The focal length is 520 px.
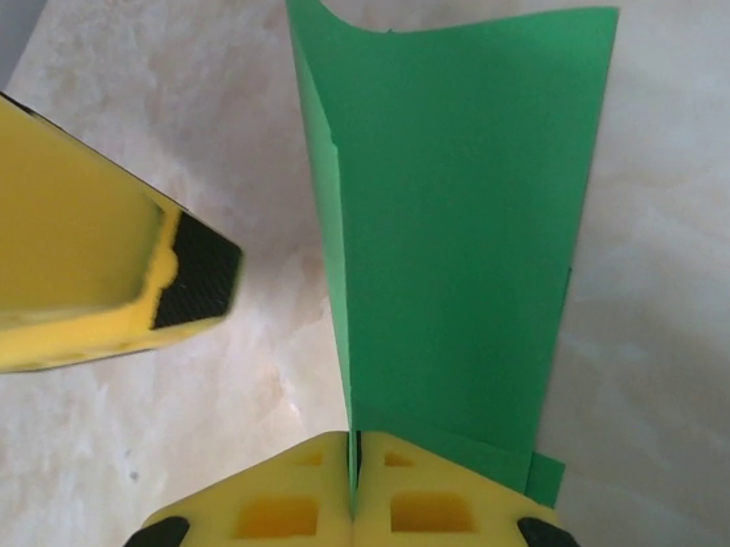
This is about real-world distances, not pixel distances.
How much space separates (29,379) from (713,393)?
0.938 feet

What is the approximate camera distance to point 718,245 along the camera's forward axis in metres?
0.09

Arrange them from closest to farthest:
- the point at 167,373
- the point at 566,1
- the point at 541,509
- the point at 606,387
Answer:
the point at 541,509 < the point at 606,387 < the point at 566,1 < the point at 167,373

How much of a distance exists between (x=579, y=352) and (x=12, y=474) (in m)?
0.27

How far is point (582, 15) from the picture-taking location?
0.12 m

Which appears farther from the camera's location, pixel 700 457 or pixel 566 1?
pixel 566 1

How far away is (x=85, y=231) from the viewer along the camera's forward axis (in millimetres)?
62

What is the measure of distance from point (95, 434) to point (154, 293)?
0.14 metres

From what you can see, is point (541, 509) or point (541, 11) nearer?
point (541, 509)

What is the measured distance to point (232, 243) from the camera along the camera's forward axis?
98 mm

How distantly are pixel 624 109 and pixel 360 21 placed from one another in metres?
0.10

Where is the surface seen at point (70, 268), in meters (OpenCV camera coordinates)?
(-0.035, -0.001, 0.061)

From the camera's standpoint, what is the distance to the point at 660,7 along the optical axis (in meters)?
0.11

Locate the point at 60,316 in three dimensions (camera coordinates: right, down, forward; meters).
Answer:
(-0.037, 0.005, 0.062)

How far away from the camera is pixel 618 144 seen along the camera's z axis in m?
0.11

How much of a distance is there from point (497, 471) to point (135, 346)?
75 mm

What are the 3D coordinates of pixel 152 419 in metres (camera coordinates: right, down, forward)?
(-0.075, 0.052, 0.183)

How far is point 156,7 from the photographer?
28.1cm

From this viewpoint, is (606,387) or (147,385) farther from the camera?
(147,385)

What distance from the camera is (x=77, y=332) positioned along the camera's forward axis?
0.320 feet

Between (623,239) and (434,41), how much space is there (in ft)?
0.24

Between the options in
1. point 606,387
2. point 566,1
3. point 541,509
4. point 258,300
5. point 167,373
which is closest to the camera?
point 541,509

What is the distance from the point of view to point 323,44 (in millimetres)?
163
